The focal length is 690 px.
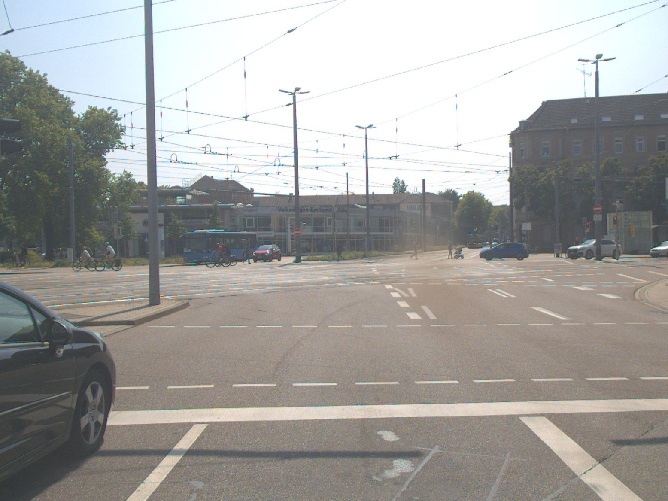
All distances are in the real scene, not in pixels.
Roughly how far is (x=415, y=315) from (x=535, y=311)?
3.06 meters

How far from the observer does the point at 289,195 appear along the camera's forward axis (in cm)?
5837

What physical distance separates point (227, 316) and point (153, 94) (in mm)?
5525

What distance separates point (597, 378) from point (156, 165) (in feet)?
39.0

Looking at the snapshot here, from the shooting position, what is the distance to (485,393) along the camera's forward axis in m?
7.40

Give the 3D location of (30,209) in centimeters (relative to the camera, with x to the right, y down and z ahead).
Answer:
(-2947, -378, 6801)

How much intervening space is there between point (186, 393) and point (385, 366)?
285cm

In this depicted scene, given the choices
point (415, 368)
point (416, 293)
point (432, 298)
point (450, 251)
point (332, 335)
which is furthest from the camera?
point (450, 251)

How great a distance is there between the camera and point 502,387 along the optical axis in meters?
7.65

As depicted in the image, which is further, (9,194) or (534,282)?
(9,194)

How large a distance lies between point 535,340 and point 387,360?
348cm

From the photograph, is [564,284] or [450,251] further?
[450,251]

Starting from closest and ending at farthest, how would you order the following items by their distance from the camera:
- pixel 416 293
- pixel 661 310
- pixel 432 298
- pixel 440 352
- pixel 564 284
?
1. pixel 440 352
2. pixel 661 310
3. pixel 432 298
4. pixel 416 293
5. pixel 564 284

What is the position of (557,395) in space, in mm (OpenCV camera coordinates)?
(2340, 1440, 7201)

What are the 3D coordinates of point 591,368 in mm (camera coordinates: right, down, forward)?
(3320, 1451, 8873)

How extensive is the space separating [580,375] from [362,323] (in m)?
6.43

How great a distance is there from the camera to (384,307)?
18.0m

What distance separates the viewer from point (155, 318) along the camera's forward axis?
14.6 m

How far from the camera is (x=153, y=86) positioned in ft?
55.2

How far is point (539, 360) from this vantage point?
30.7ft

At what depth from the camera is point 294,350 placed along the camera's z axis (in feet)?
34.2

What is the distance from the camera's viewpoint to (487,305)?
59.7 ft
